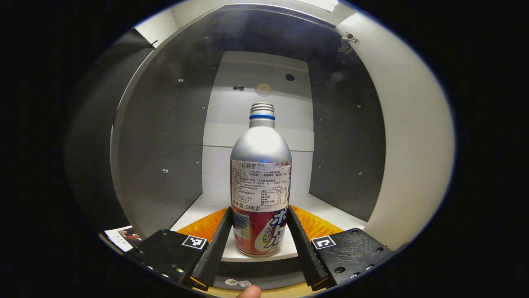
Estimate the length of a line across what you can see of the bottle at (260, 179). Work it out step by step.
Physical span ≈ 5.0 cm
Edge pixels: (230, 179), (290, 179)
Apparent span = 290 - 230 = 60 px
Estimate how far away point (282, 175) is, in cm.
10.1
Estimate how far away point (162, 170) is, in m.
0.146
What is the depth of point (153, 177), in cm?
12.1
